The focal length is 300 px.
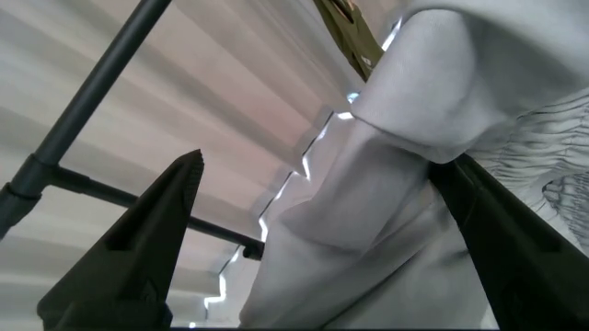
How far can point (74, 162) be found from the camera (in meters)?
0.998

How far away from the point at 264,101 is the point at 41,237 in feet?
3.282

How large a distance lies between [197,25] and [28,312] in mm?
1198

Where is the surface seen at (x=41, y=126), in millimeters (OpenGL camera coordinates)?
(-786, 126, -915)

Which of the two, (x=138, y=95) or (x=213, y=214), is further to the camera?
(x=213, y=214)

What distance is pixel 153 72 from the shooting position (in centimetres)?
103.0

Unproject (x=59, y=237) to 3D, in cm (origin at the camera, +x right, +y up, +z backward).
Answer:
(-87.6, -26.6, -109.6)

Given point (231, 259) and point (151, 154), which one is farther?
point (231, 259)

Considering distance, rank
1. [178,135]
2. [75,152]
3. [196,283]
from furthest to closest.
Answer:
[196,283] → [178,135] → [75,152]

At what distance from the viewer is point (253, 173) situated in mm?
1507

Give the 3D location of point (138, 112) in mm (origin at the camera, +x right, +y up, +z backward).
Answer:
(-559, 196, -1066)

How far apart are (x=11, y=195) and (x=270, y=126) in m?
1.141

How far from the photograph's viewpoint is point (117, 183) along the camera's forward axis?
3.599ft

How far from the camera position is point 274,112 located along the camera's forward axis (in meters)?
1.414

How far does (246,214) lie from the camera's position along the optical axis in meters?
1.581

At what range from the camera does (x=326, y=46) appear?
1372mm

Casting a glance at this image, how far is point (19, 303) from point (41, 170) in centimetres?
109.4

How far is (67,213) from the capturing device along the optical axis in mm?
1069

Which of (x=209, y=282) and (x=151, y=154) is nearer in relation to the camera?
(x=151, y=154)

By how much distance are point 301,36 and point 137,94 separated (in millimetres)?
707

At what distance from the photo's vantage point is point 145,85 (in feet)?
3.406

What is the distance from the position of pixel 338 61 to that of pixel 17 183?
4.360ft

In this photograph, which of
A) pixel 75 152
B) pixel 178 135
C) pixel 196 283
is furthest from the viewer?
pixel 196 283
